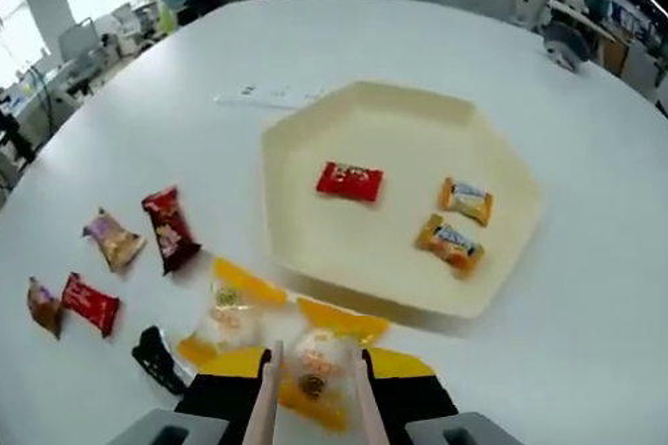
If the black packet at <159, 356> should be pushed away from the red packet at <349, 181>, do the fingers go on its left or right side in the camera image?
[a] left
[b] right
[b]
To slide the red packet at <349, 181> away from the black packet at <159, 356>, which way do I push it, right or left, from the camera's view?
[a] right
[b] left
[a]
